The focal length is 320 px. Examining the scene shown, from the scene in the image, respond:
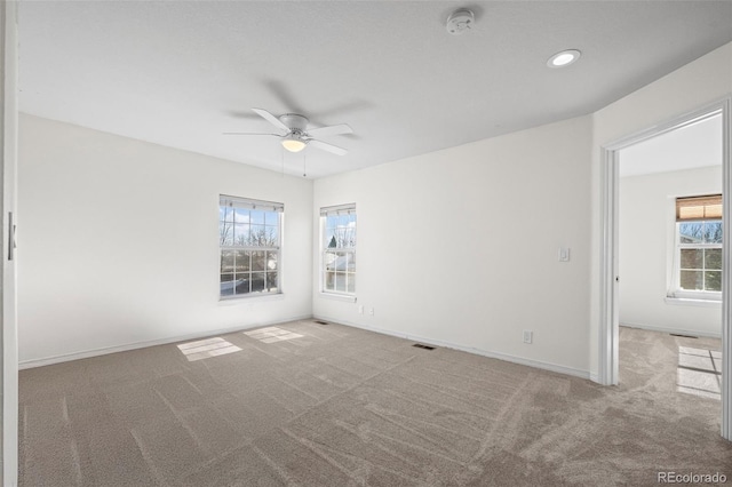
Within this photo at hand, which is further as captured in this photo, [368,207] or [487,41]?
[368,207]

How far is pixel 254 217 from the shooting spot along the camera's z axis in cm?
498

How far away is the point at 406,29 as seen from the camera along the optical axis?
72.9 inches

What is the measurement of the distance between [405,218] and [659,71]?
9.20 feet

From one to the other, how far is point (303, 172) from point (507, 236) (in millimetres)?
3278

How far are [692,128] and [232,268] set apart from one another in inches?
227

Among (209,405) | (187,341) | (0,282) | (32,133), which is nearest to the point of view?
(0,282)

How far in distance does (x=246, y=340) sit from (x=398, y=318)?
2.07m

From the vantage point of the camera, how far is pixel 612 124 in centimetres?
277

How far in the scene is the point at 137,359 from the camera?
338cm

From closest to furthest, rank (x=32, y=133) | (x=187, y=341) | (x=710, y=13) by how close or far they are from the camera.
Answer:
(x=710, y=13)
(x=32, y=133)
(x=187, y=341)

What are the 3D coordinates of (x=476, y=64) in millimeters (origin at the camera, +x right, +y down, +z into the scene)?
(767, -1244, 2193)

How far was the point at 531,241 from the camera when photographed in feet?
10.9

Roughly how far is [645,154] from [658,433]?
12.0 ft

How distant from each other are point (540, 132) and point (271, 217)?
394 cm

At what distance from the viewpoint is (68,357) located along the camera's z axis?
10.9 ft

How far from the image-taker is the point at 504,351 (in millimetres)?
3467

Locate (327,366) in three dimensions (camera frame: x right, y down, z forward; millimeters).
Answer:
(-395, 1266, 3252)

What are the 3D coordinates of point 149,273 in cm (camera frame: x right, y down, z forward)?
(-263, 37, 384)

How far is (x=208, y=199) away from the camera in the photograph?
436 centimetres

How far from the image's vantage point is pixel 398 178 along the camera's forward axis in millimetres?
4516

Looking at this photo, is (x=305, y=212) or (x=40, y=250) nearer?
(x=40, y=250)

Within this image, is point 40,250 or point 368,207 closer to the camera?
point 40,250
